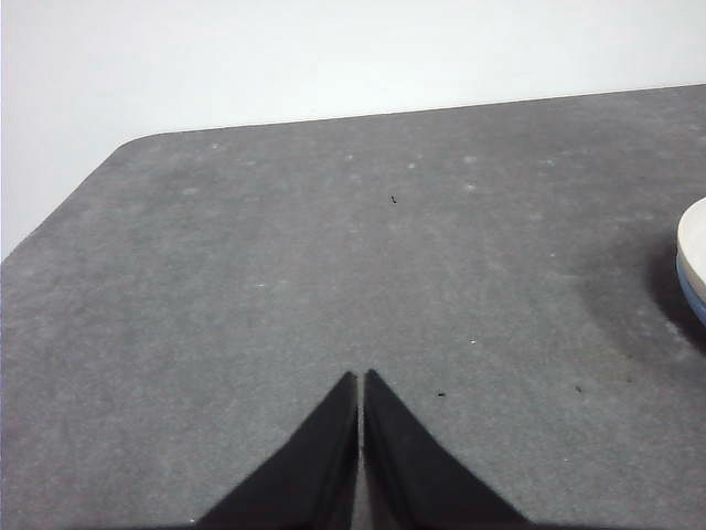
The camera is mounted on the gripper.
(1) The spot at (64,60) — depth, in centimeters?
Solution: It's 64.0 centimeters away.
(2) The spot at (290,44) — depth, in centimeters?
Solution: It's 65.4 centimeters away.
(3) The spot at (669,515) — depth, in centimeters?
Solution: It's 21.1 centimeters away.
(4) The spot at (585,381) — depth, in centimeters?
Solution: It's 27.6 centimeters away.
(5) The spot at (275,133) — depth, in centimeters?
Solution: It's 68.0 centimeters away.
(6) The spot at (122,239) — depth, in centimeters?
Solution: It's 45.1 centimeters away.
